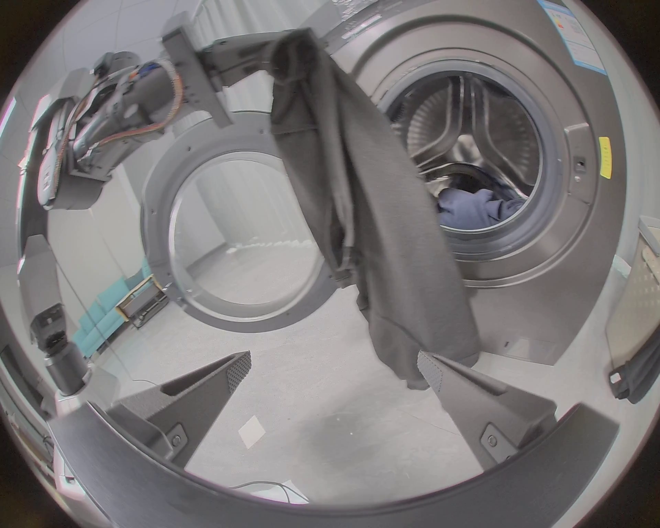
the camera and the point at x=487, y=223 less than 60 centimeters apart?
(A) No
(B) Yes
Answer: (B)
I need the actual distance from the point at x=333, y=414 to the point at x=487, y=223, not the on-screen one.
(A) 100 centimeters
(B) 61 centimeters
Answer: (B)
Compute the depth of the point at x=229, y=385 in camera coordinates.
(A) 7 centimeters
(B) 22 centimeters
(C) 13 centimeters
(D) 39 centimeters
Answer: (A)
